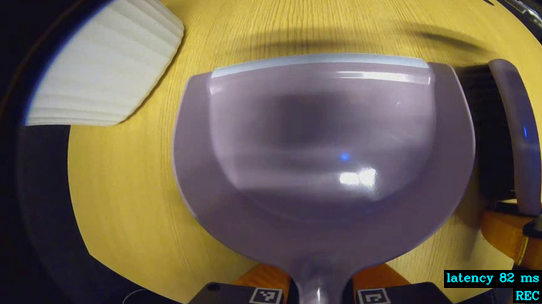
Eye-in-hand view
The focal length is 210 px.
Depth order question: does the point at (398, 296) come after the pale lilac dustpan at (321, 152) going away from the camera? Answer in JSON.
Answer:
{"answer": false}
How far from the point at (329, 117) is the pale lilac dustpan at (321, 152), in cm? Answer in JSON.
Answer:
{"answer_cm": 2.7}
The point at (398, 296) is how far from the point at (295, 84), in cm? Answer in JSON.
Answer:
{"answer_cm": 15.1}
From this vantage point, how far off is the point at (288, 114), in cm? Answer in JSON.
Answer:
{"answer_cm": 13.4}
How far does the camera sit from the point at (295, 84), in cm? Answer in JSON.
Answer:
{"answer_cm": 13.3}
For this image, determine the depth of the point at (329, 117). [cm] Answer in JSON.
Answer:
{"answer_cm": 12.6}
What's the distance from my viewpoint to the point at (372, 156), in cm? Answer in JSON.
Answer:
{"answer_cm": 11.7}
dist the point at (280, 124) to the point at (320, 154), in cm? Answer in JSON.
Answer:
{"answer_cm": 3.5}
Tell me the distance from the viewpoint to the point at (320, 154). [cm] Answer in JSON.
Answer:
{"answer_cm": 12.7}
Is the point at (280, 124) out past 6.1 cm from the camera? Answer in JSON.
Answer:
{"answer": true}
